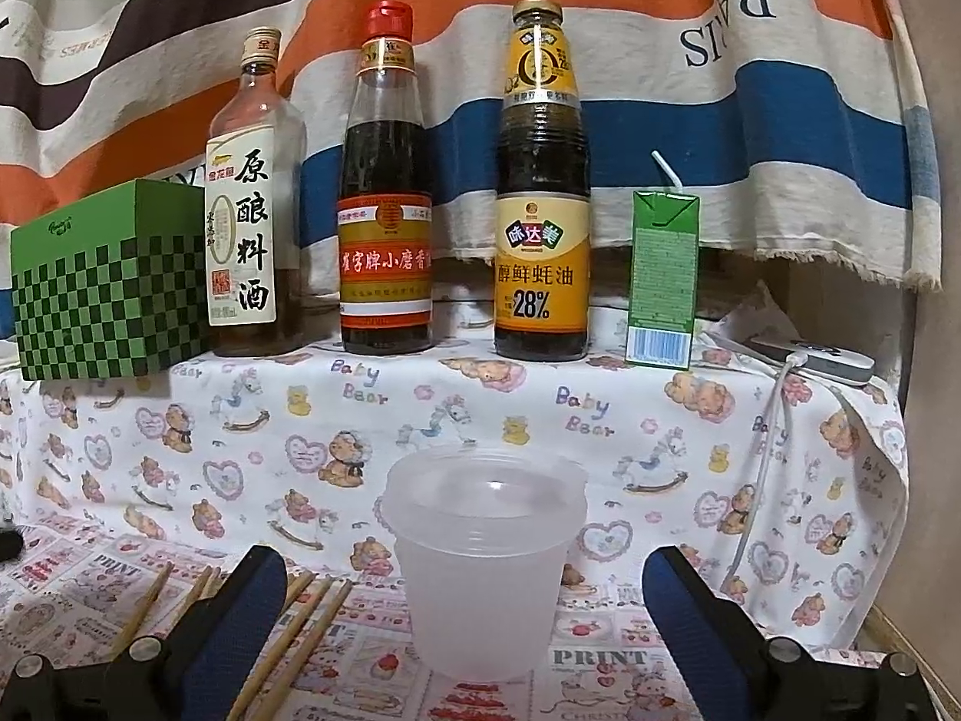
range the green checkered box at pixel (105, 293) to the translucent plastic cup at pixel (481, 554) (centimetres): 29.0
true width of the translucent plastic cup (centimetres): 7.5
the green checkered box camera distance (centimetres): 24.0
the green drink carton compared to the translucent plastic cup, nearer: translucent plastic cup
